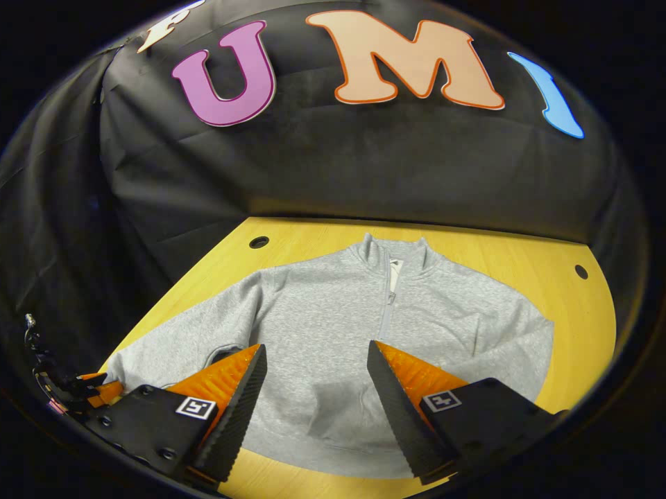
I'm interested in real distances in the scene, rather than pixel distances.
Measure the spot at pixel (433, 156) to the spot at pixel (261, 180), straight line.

0.419 metres

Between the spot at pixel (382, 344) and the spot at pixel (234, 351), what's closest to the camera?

the spot at pixel (382, 344)

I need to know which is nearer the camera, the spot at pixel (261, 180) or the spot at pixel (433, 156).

the spot at pixel (433, 156)

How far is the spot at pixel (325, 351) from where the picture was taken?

0.284 metres

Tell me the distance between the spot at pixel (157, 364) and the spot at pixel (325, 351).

0.281 metres

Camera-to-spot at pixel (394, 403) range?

0.080 metres

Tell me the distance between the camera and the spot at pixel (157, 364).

0.225 metres

